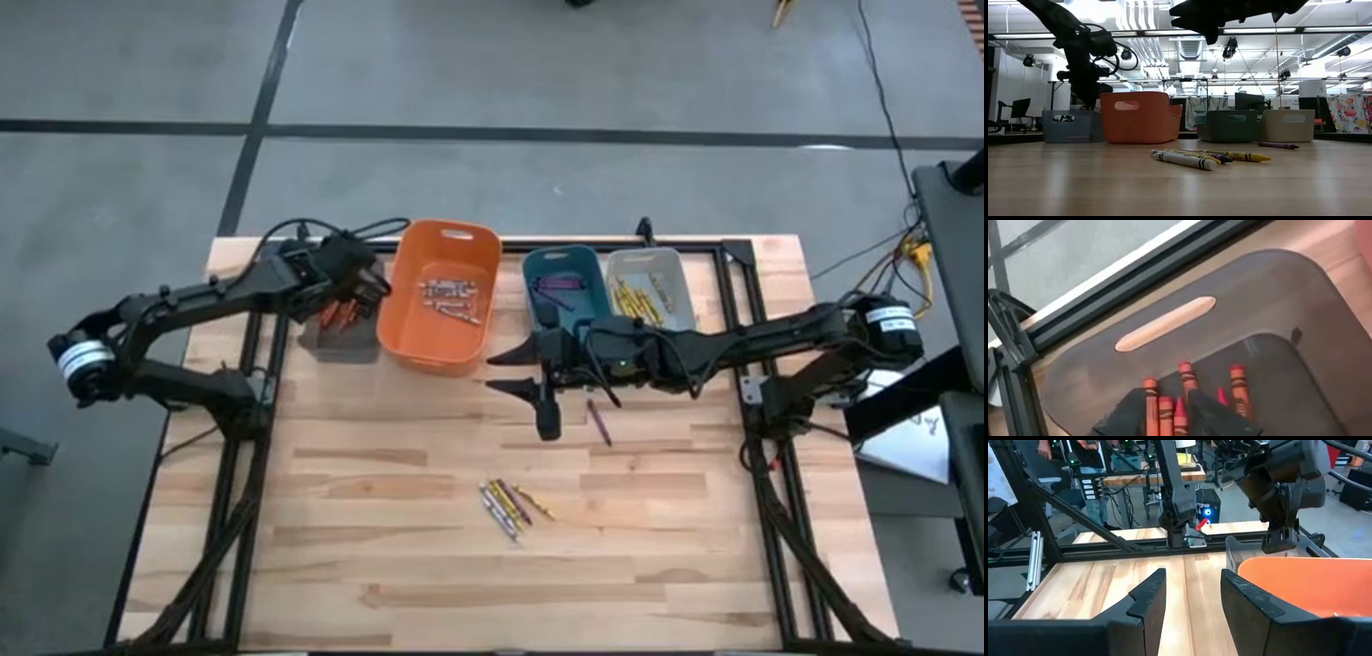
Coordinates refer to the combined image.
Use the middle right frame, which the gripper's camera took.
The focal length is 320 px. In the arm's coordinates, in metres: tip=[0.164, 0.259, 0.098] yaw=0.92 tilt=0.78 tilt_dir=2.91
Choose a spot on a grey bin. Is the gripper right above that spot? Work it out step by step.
Grey bin: pixel (1314, 363)
Going straight down, the gripper lands at: (1216, 430)
Error right in the picture ~ 0.060 m
Error up in the picture ~ 0.035 m
Picture right, in the arm's axes = (cos(yaw), sin(yaw)) = (cos(0.92), sin(0.92)) = (0.606, 0.796)
Picture up, in the arm's axes = (-sin(yaw), cos(yaw)) = (-0.796, 0.606)
Move = error right * picture right + error up * picture up = 0.060 * (0.606, 0.796) + 0.035 * (-0.796, 0.606) = (0.008, 0.069) m
Target = tip + move = (0.164, 0.259) + (0.008, 0.069) = (0.172, 0.328) m
Distance to move = sqrt(0.008**2 + 0.069**2) = 0.069 m
Lined up (within 0.02 m)? 0.069 >= 0.02, so no
